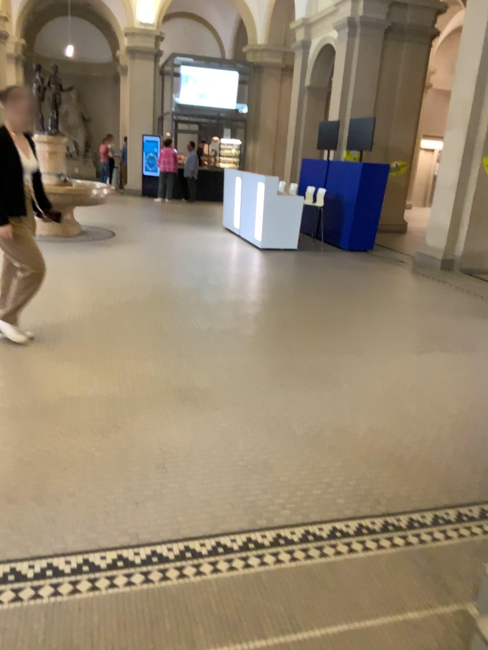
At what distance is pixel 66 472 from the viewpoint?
2.46 metres

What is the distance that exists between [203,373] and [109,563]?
5.98 ft

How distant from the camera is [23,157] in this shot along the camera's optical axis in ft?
11.8

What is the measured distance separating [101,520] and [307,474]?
3.20ft

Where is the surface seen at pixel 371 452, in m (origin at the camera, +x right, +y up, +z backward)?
(0.66, -0.68, -2.84)

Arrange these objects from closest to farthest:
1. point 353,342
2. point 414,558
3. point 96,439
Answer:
point 414,558 → point 96,439 → point 353,342

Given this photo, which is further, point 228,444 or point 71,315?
point 71,315

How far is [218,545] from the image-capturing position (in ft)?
6.80

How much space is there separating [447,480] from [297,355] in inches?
66.8

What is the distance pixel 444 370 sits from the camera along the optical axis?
4.08m

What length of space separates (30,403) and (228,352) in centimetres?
150

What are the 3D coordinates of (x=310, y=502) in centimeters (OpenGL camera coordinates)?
(29, -79, -238)

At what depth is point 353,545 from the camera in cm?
213

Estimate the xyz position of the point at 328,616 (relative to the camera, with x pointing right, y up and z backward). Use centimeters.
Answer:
(27, -97, -178)

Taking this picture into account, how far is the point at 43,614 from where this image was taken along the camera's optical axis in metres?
1.71

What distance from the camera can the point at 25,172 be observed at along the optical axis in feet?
11.9

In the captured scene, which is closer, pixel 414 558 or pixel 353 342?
pixel 414 558

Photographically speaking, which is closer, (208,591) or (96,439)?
(208,591)

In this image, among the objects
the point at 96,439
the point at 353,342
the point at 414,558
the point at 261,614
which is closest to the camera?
the point at 261,614

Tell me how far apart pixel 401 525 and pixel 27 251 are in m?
2.96

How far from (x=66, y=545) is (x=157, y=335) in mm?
2406

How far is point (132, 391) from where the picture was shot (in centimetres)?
332

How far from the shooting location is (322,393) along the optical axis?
11.6ft
